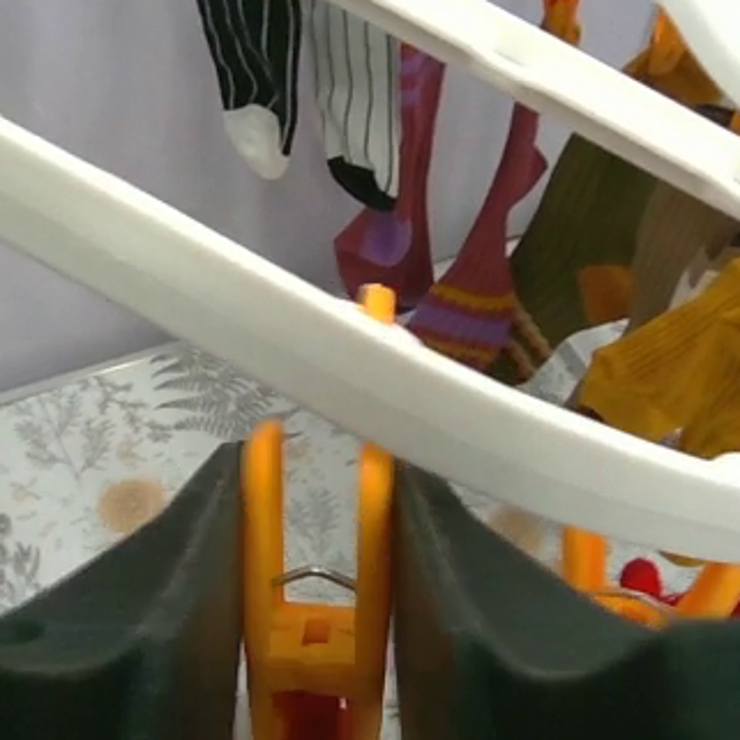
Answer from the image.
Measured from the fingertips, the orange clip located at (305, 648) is 3.5 cm away.
